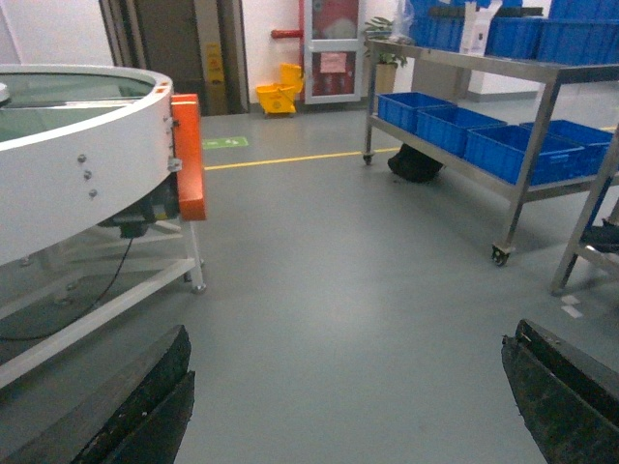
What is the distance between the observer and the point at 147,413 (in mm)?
80

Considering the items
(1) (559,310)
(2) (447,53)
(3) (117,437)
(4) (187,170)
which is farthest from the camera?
(2) (447,53)

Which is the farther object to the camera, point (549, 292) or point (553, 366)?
point (549, 292)

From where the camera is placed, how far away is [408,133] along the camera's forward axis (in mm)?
2460

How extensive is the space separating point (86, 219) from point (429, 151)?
1845 mm

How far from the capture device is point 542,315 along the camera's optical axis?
1.605m

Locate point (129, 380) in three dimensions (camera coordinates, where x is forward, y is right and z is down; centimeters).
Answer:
(7.7, -3.7, 2.7)

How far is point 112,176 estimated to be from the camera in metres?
1.010

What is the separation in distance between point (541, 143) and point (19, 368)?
1997mm

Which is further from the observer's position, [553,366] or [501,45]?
[501,45]

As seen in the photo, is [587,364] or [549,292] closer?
[587,364]

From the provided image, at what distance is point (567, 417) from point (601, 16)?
205.7 centimetres

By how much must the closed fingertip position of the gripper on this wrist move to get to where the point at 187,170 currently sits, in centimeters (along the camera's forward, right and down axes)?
(122.2, -45.1, -26.6)

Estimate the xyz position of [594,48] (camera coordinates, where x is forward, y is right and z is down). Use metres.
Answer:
(1.583, 1.119, -0.788)

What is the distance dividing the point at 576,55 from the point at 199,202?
1668 millimetres

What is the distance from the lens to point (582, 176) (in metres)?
1.877

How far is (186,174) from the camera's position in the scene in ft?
4.334

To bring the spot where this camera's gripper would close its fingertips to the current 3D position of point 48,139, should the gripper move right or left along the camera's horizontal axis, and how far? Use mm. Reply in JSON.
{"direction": "left", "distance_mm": 599}

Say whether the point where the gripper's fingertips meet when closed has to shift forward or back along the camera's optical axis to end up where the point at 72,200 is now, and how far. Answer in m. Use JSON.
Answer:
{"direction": "forward", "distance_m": 0.826}

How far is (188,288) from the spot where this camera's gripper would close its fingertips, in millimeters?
1745

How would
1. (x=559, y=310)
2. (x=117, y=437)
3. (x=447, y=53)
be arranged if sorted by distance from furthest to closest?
1. (x=447, y=53)
2. (x=559, y=310)
3. (x=117, y=437)

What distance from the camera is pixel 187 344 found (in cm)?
10.3

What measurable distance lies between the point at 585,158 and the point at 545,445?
6.999 ft

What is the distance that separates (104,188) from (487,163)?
5.467 ft

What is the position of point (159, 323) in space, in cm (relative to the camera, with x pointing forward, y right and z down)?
(154.0, -62.6, 31.9)

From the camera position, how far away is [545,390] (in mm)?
87

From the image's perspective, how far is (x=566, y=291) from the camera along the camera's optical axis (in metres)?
1.740
